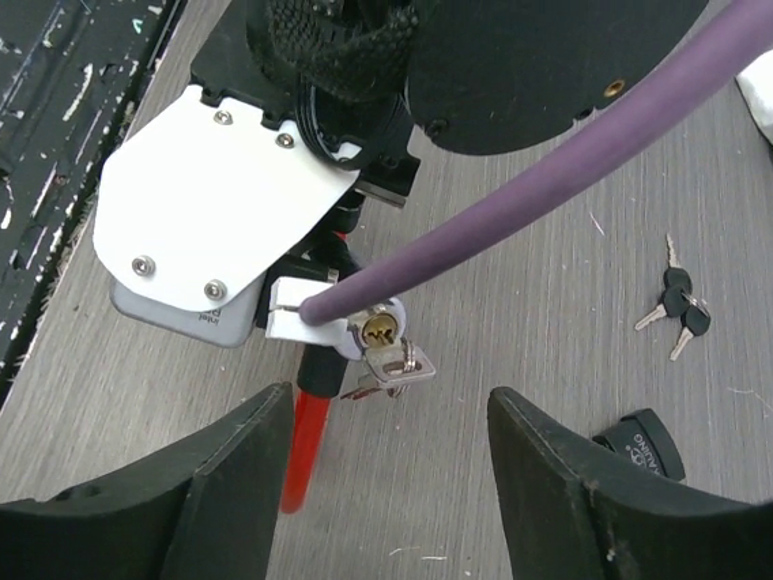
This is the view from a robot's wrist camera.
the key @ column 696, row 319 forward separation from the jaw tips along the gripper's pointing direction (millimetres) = 226
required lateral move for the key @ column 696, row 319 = right
